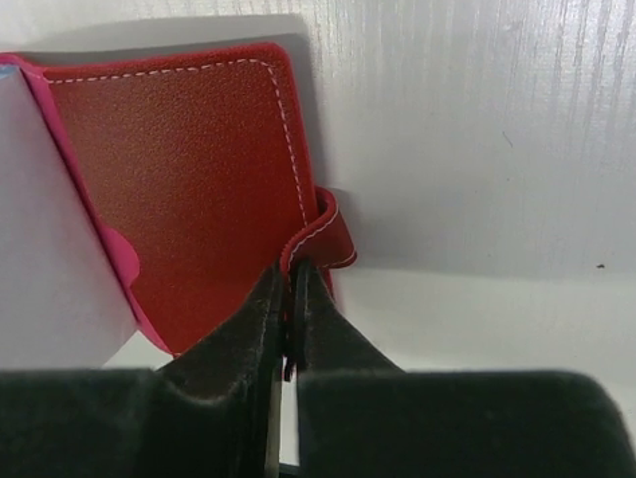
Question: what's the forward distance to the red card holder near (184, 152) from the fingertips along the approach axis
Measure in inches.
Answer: About 0.7 in along the axis.

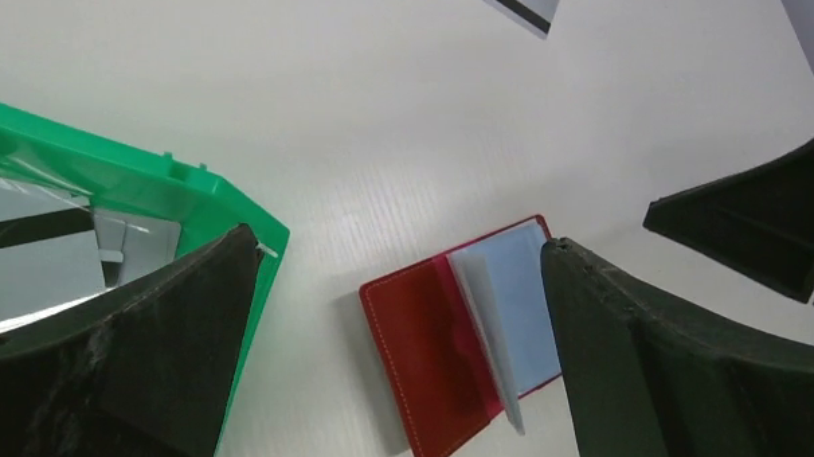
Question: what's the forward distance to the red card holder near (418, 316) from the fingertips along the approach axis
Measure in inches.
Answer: About 2.3 in along the axis.

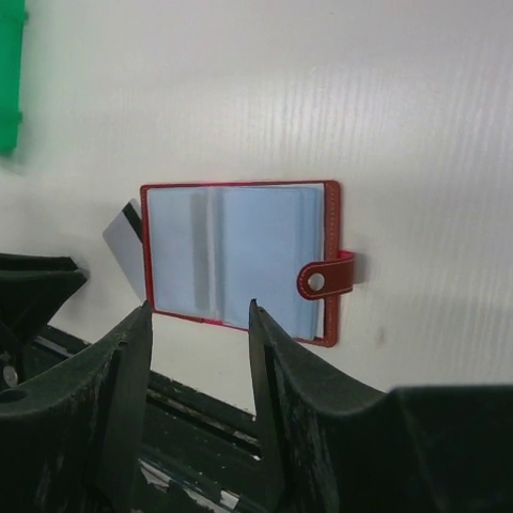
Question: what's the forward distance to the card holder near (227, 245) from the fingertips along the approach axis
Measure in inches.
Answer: About 4.4 in along the axis.

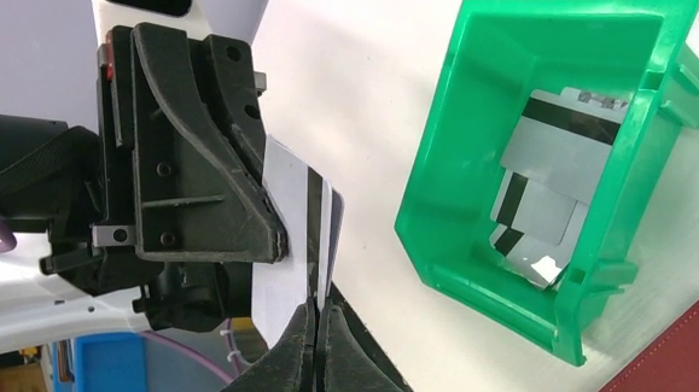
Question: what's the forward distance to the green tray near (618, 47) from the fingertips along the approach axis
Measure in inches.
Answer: About 5.9 in along the axis.

